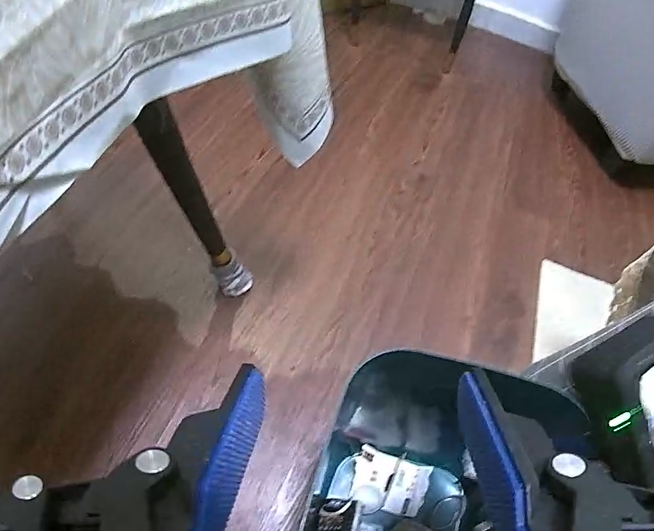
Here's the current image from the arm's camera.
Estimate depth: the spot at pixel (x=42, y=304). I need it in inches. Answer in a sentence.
By my estimate, the spot at pixel (x=42, y=304) is 26.6 inches from the camera.
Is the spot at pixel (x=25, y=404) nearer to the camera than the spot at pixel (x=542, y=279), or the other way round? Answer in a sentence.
Of the spot at pixel (x=542, y=279) and the spot at pixel (x=25, y=404), the camera is closer to the spot at pixel (x=25, y=404).
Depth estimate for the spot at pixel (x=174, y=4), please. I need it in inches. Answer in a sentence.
From where the picture was taken, the spot at pixel (x=174, y=4) is about 9.6 inches away.
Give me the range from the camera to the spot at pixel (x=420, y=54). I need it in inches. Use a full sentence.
The distance from the camera to the spot at pixel (x=420, y=54) comes out to 49.9 inches.
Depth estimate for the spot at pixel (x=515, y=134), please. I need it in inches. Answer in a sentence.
The spot at pixel (x=515, y=134) lies at roughly 41.4 inches from the camera.
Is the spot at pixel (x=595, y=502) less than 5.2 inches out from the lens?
Yes
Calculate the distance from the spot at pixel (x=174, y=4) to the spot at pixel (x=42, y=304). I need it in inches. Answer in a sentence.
As the crow flies, the spot at pixel (x=174, y=4) to the spot at pixel (x=42, y=304) is 24.9 inches.
